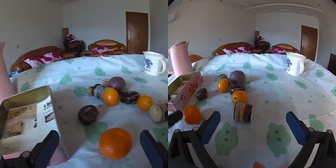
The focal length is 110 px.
depth of the dimpled skin at x=115, y=143
A. 5.2 cm
B. 17.0 cm
C. 7.7 cm
D. 11.5 cm
D
camera to the dark purple round fruit at x=117, y=83 distance pls
A. 26.6 cm
B. 5.8 cm
C. 12.5 cm
D. 56.7 cm
A
how far between the dimpled skin at x=115, y=143 and the dark purple round fruit at x=117, y=83
A. 26.0 cm
B. 17.4 cm
B
